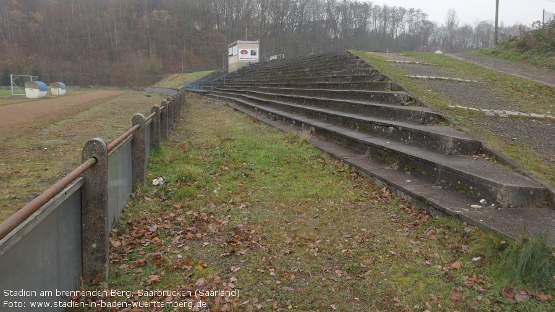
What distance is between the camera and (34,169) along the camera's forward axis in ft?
23.6

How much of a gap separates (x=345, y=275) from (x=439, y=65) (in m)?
13.1

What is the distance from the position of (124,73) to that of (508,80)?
78.3 meters

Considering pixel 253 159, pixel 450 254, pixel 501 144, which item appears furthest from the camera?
pixel 253 159

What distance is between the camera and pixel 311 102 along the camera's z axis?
13055 mm

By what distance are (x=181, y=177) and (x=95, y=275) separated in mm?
3212

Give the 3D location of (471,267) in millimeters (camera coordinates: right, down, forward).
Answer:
(1833, 1049, 3496)

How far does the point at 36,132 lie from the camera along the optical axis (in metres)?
12.0

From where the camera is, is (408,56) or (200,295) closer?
(200,295)

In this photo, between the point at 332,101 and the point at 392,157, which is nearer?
the point at 392,157

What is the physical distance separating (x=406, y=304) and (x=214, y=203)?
129 inches

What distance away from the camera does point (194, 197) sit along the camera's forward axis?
5.77 meters

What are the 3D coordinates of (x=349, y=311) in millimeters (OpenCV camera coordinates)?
(580, 1255, 2988)

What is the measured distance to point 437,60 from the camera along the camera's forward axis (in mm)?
16047

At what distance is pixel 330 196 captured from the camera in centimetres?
579

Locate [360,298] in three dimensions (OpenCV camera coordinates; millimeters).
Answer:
(705, 1215, 3170)

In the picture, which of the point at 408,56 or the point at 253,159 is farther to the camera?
the point at 408,56

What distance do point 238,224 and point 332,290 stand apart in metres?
1.78

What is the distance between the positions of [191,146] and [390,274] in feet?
23.5

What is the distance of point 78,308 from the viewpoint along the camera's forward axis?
2971 mm

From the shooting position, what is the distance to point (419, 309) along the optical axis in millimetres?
2979

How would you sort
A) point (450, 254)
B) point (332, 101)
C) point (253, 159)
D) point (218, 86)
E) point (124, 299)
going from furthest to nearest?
1. point (218, 86)
2. point (332, 101)
3. point (253, 159)
4. point (450, 254)
5. point (124, 299)

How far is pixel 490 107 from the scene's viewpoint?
838 centimetres
